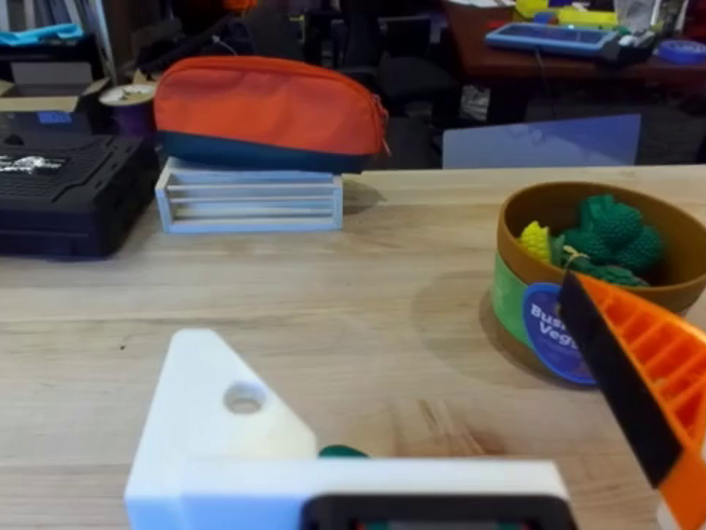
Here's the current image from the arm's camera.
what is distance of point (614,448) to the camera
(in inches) 13.7 inches
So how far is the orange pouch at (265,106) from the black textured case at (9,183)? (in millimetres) 259 millimetres
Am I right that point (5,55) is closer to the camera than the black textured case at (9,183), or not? nope
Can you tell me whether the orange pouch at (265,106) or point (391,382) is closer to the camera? point (391,382)
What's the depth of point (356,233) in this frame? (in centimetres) 54.8 centimetres
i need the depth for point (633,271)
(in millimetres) 400 millimetres
